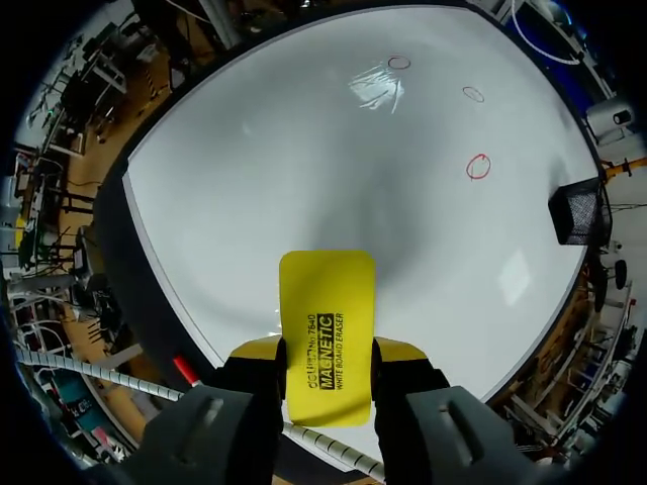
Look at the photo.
Query: depth of the surface at (x=188, y=336)
Roughly is fine. Don't use digits.
Result: seven inches
Query: depth of the surface at (x=457, y=362)
Roughly is fine. Don't use digits.
Result: seven inches
Query: depth of the surface at (x=263, y=153)
Roughly is fine. Don't use digits.
Result: seven inches
Query: depth of the surface at (x=235, y=97)
Roughly is fine. Don't use digits.
Result: seven inches
Query: depth of the surface at (x=190, y=107)
Roughly is fine. Don't use digits.
Result: seven inches
Query: depth of the surface at (x=289, y=80)
Roughly is fine. Don't use digits.
Result: seven inches
